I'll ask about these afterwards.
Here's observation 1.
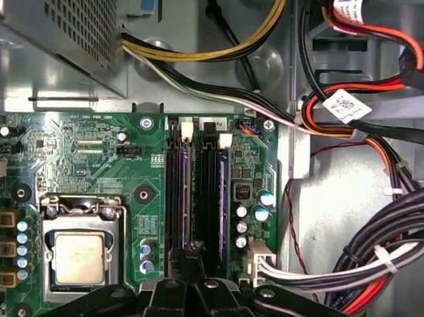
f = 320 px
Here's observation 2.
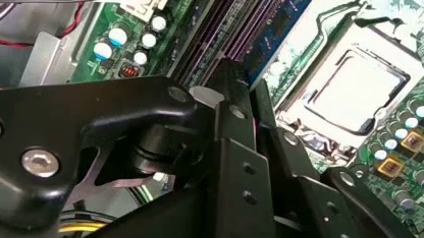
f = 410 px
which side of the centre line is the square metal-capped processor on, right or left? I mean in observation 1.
Left
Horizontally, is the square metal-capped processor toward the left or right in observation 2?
Right
